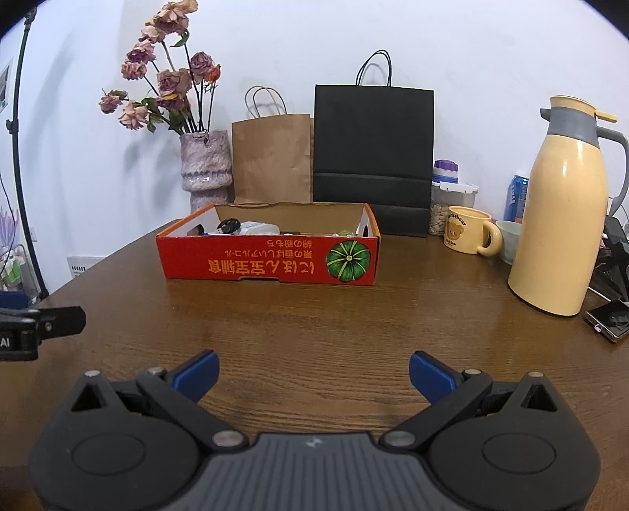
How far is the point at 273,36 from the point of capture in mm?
545

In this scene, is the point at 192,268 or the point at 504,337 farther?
the point at 192,268

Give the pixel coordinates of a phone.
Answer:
(607, 324)

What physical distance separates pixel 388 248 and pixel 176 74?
0.583 meters

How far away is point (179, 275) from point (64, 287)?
0.266 m

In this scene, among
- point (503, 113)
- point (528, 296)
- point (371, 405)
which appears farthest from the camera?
point (503, 113)

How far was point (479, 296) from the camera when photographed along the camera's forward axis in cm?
37.4

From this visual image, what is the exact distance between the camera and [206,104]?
0.653m

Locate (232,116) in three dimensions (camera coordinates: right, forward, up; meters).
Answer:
(-0.224, 0.667, 0.448)

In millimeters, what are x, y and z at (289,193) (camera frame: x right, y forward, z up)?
(-63, 664, 213)

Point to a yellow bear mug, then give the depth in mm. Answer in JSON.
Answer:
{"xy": [466, 234], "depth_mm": 511}

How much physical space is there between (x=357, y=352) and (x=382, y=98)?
0.512m

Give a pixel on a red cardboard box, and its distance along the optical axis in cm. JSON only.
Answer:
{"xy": [271, 260], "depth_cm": 39.6}

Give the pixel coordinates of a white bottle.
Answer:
(258, 229)

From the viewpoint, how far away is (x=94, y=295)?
380 millimetres

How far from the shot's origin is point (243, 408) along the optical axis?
0.215 metres

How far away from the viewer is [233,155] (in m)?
0.676

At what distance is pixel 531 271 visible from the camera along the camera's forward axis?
33.6 cm

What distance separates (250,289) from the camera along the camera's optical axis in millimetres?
395

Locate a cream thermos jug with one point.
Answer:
[566,220]

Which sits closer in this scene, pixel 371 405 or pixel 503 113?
pixel 371 405

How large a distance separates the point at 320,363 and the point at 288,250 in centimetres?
17.4
